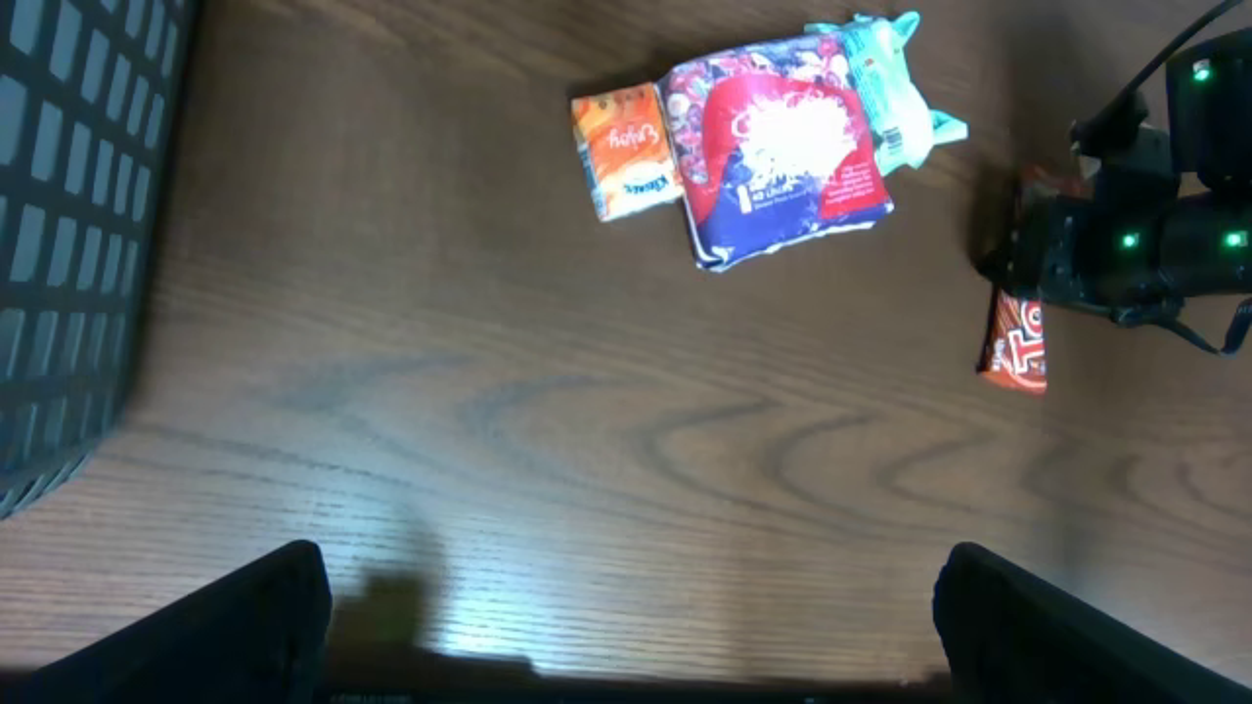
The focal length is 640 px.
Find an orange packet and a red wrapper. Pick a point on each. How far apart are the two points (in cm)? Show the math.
Orange packet: pixel (619, 120), depth: about 38.5 cm
Red wrapper: pixel (1014, 360), depth: about 48.9 cm
Difference in the image plane: about 33.8 cm
Depth difference = 48.9 - 38.5 = 10.4 cm
Total distance = sqrt(difference in the image plane^2 + depth difference^2) = sqrt(33.8^2 + 10.4^2) = 35.4 cm
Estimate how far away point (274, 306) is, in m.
0.368
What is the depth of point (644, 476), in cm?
42.8
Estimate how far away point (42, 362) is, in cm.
24.8
